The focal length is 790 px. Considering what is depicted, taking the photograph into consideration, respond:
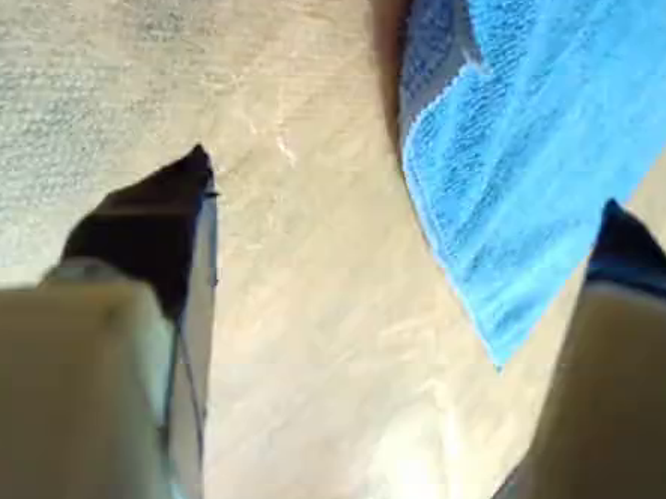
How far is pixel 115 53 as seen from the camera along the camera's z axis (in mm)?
113

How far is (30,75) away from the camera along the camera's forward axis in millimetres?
104

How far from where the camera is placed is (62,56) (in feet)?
0.348

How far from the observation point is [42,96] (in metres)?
0.107

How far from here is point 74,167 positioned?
0.388ft

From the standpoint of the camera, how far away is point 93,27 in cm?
10.7

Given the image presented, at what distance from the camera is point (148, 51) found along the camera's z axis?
0.384ft

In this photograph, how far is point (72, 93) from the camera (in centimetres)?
11.1
